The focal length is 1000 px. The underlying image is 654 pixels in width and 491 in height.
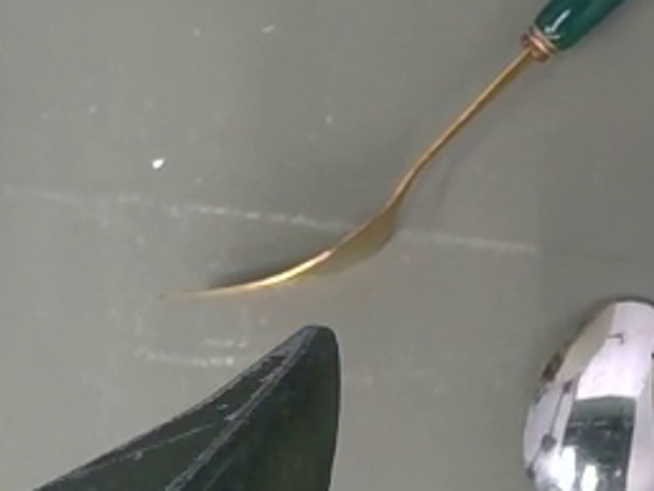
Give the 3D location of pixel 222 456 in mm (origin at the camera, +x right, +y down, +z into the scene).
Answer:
(-9, 20, 97)

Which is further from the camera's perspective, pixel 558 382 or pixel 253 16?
pixel 253 16

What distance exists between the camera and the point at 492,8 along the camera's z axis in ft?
0.73

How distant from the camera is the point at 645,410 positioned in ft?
0.71

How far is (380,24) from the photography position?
0.24 m

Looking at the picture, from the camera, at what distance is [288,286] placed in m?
0.25

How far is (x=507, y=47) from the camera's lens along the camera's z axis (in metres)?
0.22

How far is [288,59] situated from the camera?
0.25m

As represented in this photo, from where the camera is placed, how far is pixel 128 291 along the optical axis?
10.73 inches

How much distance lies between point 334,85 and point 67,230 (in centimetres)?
8.4

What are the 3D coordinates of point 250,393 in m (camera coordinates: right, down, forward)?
(-0.008, 0.016, 0.116)

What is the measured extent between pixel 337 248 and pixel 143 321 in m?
0.06

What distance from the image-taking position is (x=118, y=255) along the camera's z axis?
27.2 cm

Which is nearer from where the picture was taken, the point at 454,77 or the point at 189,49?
the point at 454,77

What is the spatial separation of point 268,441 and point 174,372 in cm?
16.7

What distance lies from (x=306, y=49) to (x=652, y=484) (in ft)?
0.43

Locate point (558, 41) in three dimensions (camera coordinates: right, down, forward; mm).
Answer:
(50, -44, 209)

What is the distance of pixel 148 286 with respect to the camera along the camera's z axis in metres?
0.27

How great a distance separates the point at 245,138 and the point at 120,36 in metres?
0.04

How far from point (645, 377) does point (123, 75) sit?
15.0cm
